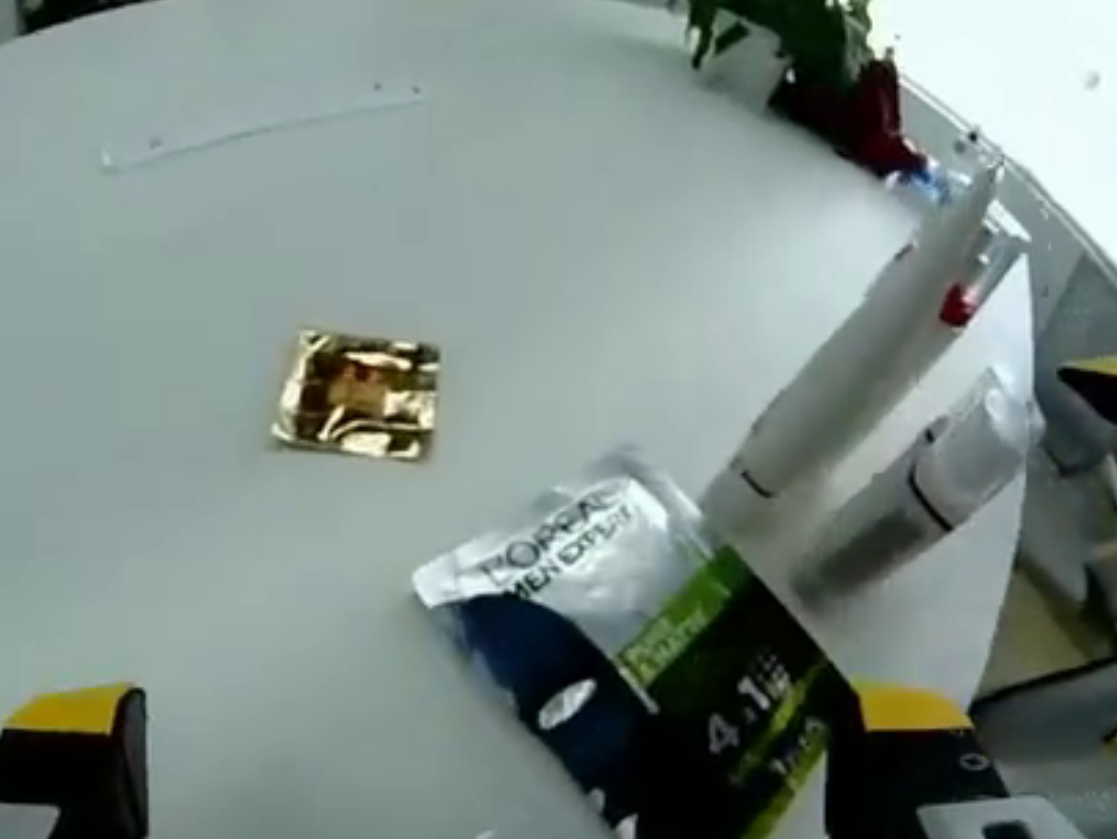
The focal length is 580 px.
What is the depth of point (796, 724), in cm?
18.3
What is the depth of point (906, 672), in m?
0.207
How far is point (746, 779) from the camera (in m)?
0.168
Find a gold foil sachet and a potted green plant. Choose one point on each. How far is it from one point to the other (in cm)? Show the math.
Gold foil sachet: pixel (361, 394), depth: about 23.8 cm
Potted green plant: pixel (771, 4), depth: about 58.7 cm
Offset in the image plane: about 73.9 cm
Depth offset = 58.7 - 23.8 = 34.9 cm
Straight-line distance = sqrt(offset in the image plane^2 + depth offset^2) = sqrt(73.9^2 + 34.9^2) = 81.7 cm
